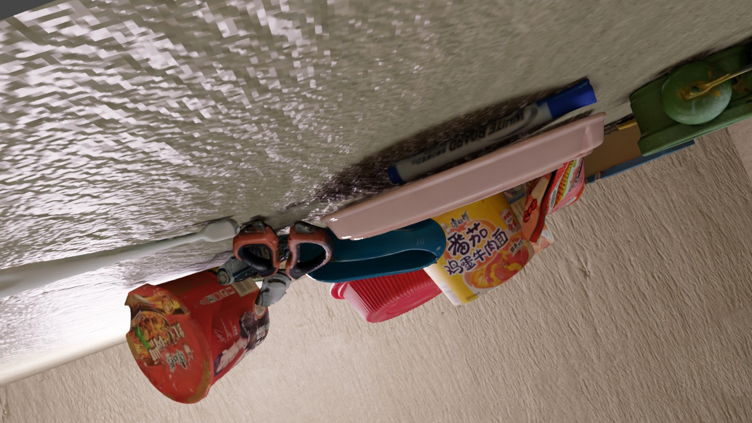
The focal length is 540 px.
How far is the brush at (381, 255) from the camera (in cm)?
51.3
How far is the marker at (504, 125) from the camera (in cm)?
36.6
